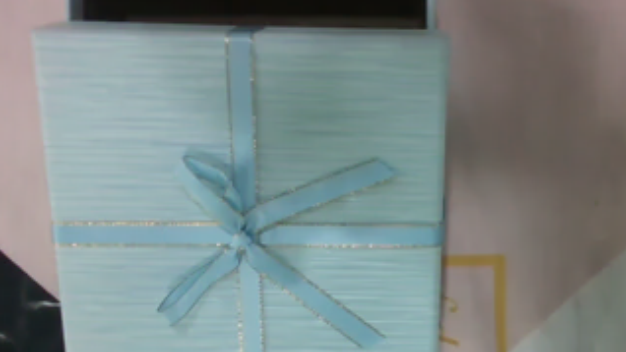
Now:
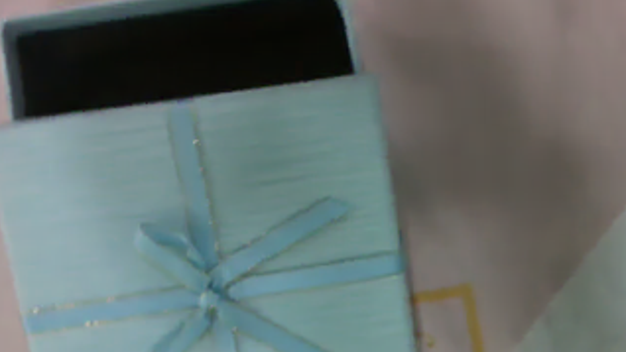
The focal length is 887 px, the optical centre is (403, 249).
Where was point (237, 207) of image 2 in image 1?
[283, 153]
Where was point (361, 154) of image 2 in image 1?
[418, 120]
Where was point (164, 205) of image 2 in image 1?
[209, 138]
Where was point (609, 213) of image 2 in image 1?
out of view
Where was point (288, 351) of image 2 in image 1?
[312, 304]
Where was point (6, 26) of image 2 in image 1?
out of view
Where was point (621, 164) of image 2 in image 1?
out of view
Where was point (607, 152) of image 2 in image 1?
out of view
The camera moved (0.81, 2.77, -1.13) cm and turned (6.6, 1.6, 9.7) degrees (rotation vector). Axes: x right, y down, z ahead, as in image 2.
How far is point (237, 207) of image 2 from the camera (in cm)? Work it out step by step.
In image 1: (283, 153)
Lens distortion: small
Corrected for the turn = (283, 153) rotated by (-6.6, -1.6, -9.7) degrees = (253, 279)
Parallax in y = 279 - 207 = 72 px
Pixels from centre = 279 - 249 = 30 px
Depth = (focal length * move down - pixels from centre * move ahead) / parallax = (887 * 2.77 - 30 * (-1.13)) / 72 = (2456.99 - (-33.9)) / 72 = 2490.89 / 72 = 34.6 cm
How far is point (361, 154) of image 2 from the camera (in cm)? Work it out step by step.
In image 1: (418, 120)
Lens distortion: small
Corrected for the turn = (418, 120) rotated by (-6.6, -1.6, -9.7) degrees = (380, 224)
Parallax in y = 224 - 154 = 70 px
Pixels from centre = 224 - 249 = -25 px
Depth = (focal length * move down - pixels from centre * move ahead) / parallax = (887 * 2.77 - (-25) * (-1.13)) / 70 = (2456.99 - 28.25) / 70 = 2428.74 / 70 = 34.7 cm
